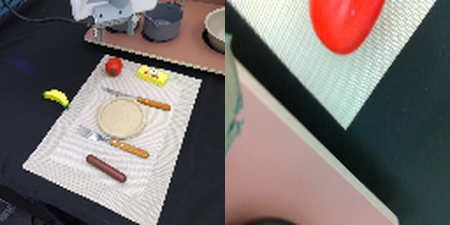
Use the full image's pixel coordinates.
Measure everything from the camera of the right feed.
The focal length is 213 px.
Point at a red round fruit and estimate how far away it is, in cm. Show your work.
Position in the image: (345, 21)
Edges: (313, 27), (371, 27)
Size in pixels = 371 − 313 = 58 px
Physical size ≈ 3.8 cm
Distance from the camera = focal length × physical size / size in pixels = 213 × 3.8 / 58 = 14.0 cm
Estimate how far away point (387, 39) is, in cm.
17.3
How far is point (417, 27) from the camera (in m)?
0.169
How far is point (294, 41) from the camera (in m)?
0.176
